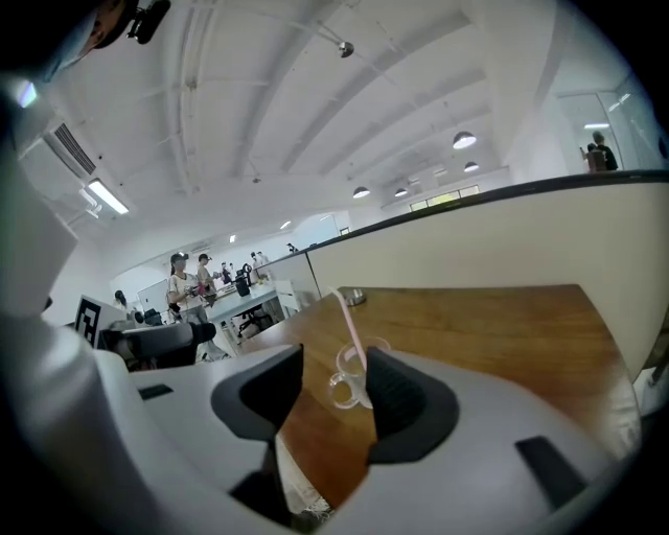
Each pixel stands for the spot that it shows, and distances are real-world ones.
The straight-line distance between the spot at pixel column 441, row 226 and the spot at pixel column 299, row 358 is 1.8 feet.
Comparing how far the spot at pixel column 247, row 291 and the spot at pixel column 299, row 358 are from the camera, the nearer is the spot at pixel column 299, row 358.
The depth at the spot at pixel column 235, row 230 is 12.0 feet.
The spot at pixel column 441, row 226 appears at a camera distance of 1.5 feet.
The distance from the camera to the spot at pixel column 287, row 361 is 0.3 feet.
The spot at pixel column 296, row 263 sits 4.2 feet from the camera.
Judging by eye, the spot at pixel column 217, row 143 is 6.9 feet from the camera.
